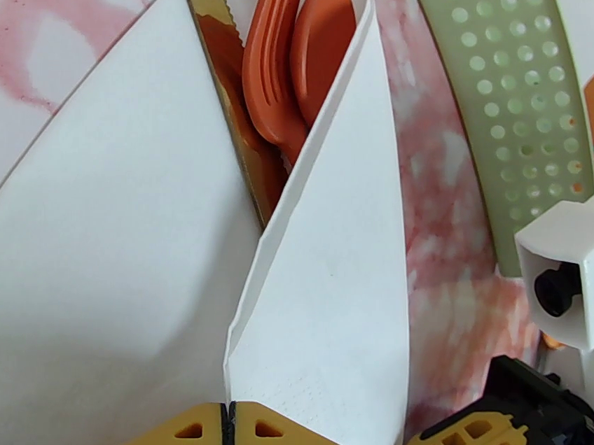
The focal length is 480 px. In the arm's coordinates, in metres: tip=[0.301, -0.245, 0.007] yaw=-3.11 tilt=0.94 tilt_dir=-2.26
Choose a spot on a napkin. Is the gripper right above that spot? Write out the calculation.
Napkin: at (78, 320)
Where the gripper would land: (188, 402)
Offset right in the picture ≈ -0.025 m
Offset up in the picture ≈ 0.020 m
Picture right, in the arm's axes = (cos(yaw), sin(yaw)) = (cos(-3.11), sin(-3.11)) = (-1.000, -0.032)
Picture up, in the arm's axes = (-sin(yaw), cos(yaw)) = (0.032, -1.000)
Move = offset right × picture right + offset up × picture up = -0.025 × (-1.000, -0.032) + 0.020 × (0.032, -1.000) = (0.026, -0.019) m
Target = tip + move = (0.301, -0.245) + (0.026, -0.019) = (0.327, -0.264) m
Distance to move = √(0.026² + (-0.019)²) = 0.032 m
Lined up (within 0.02 m)? 0.032 ≥ 0.02, so no
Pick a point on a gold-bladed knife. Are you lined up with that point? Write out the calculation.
Gold-bladed knife: at (258, 159)
Where the gripper would land: (188, 402)
Offset right in the picture ≈ 0.020 m
Offset up in the picture ≈ 0.057 m
Picture right, in the arm's axes = (cos(yaw), sin(yaw)) = (cos(-3.11), sin(-3.11)) = (-1.000, -0.032)
Picture up, in the arm's axes = (-sin(yaw), cos(yaw)) = (0.032, -1.000)
Move = offset right × picture right + offset up × picture up = 0.020 × (-1.000, -0.032) + 0.057 × (0.032, -1.000) = (-0.018, -0.058) m
Target = tip + move = (0.301, -0.245) + (-0.018, -0.058) = (0.283, -0.303) m
Distance to move = √((-0.018)² + (-0.058)²) = 0.061 m
Lined up (within 0.02 m)? 0.061 ≥ 0.02, so no
